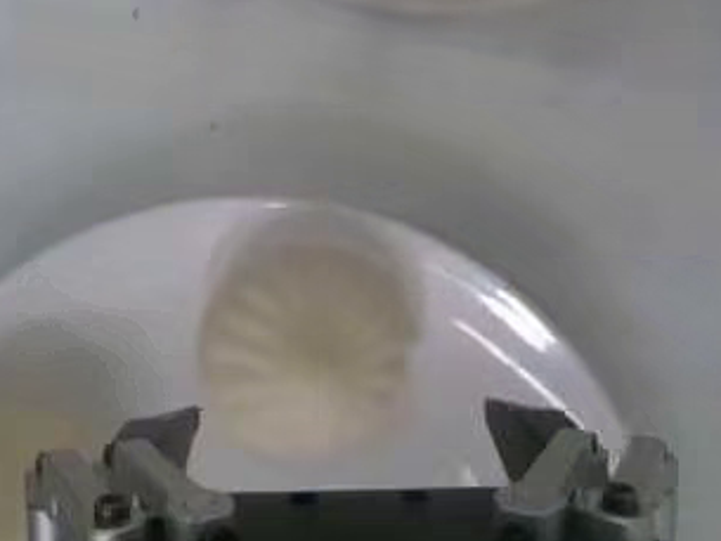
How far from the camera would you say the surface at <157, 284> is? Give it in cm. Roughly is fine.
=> 30 centimetres
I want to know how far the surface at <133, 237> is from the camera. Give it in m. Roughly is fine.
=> 0.29 metres
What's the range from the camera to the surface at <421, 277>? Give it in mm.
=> 313 millimetres
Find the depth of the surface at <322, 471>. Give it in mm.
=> 313 millimetres
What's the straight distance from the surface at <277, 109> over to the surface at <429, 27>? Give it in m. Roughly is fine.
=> 0.08 metres
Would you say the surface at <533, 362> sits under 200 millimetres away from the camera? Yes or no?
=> No
